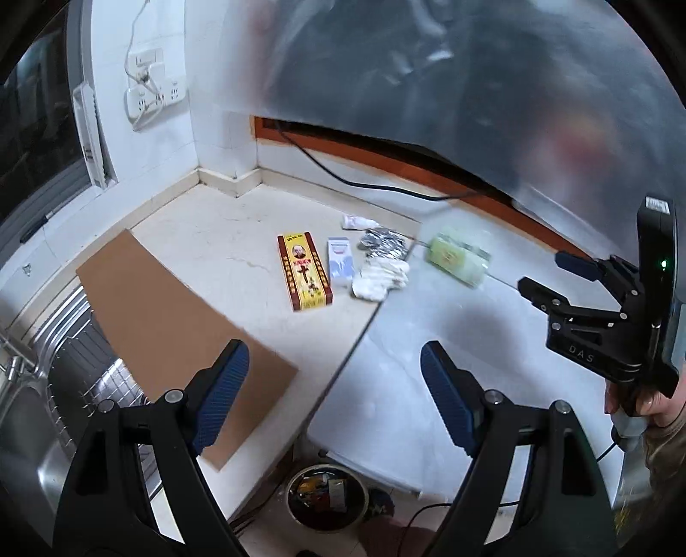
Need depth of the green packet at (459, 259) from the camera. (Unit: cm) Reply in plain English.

The green packet at (459, 259) appears at a camera distance of 42.3 cm.

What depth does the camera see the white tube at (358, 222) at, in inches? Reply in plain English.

The range from the camera to the white tube at (358, 222) is 20.1 in.

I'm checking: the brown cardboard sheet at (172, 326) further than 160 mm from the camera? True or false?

true

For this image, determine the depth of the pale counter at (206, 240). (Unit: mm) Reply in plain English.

The range from the camera to the pale counter at (206, 240) is 477 mm.

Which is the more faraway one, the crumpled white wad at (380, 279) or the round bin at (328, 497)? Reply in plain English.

Checking the crumpled white wad at (380, 279) against the round bin at (328, 497), the farther from the camera turns out to be the round bin.

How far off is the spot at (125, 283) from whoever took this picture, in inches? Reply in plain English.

Looking through the camera, the spot at (125, 283) is about 14.9 in away.

